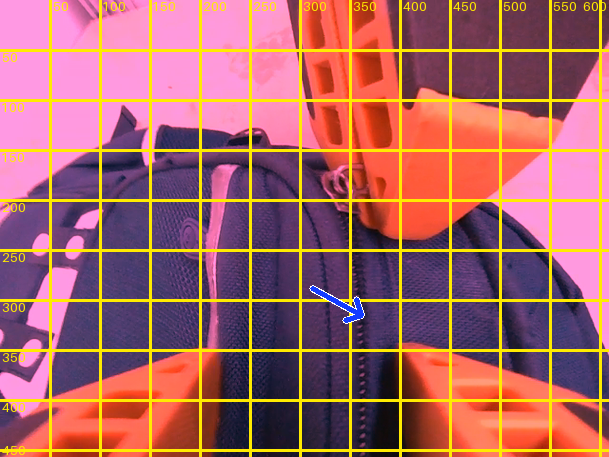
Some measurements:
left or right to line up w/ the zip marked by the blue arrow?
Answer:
Right.
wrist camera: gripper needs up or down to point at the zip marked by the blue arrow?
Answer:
Up.
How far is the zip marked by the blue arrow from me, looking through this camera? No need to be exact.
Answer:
9cm.
